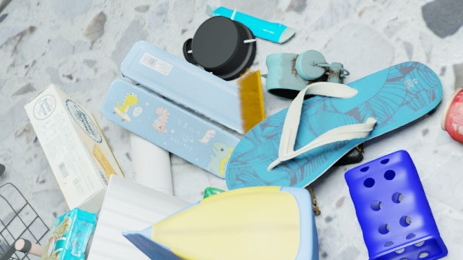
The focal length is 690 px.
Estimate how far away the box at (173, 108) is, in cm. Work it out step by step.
Edge pixels: (129, 50), (262, 119)
Real size across the line of sight ~ 20.6 cm
Size in the image = sqrt((262 - 129)**2 + (119 - 50)**2) = 150 px
Distance = focal length * real size / size in the image = 690 * 20.6 / 150 = 94.8 cm
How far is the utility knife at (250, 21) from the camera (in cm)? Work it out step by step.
Edge pixels: (206, 11), (292, 37)
Real size across the line of sight ~ 13.1 cm
Size in the image = sqrt((292 - 206)**2 + (37 - 11)**2) = 90 px
Distance = focal length * real size / size in the image = 690 * 13.1 / 90 = 100.4 cm
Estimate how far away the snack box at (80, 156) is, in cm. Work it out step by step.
Edge pixels: (40, 92), (99, 209)
Real size across the line of sight ~ 18.7 cm
Size in the image = sqrt((99 - 40)**2 + (209 - 92)**2) = 131 px
Distance = focal length * real size / size in the image = 690 * 18.7 / 131 = 98.5 cm
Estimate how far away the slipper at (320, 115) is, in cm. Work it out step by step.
Edge pixels: (225, 182), (438, 77)
Real size across the line of sight ~ 28.8 cm
Size in the image = sqrt((438 - 225)**2 + (182 - 77)**2) = 237 px
Distance = focal length * real size / size in the image = 690 * 28.8 / 237 = 83.8 cm
